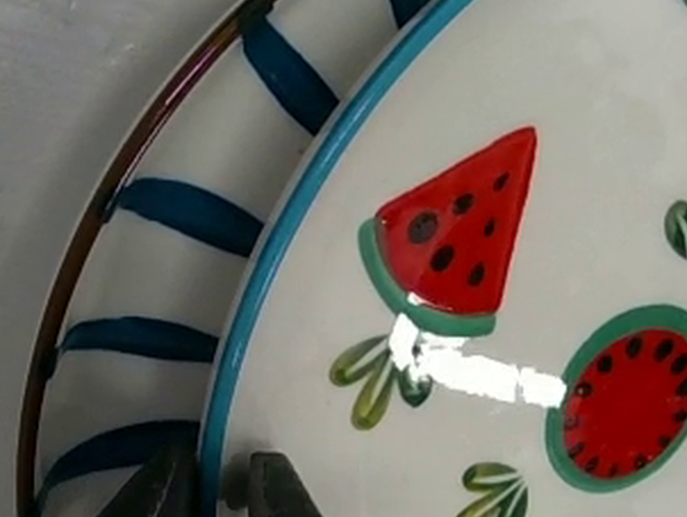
Prompt: Which sits further from the lens, the surface at x=535, y=345 or the surface at x=208, y=429?
Response: the surface at x=535, y=345

Prompt: Based on this photo, what's the distance between the surface at x=55, y=477 and the surface at x=563, y=335 in cm?
Response: 9.9 cm

Prompt: Depth to the surface at x=563, y=335, please. Report lengths in cm.
Response: 17.6 cm

Prompt: Depth estimate for the surface at x=55, y=477, please. Report lengths in cm.
Response: 14.3 cm

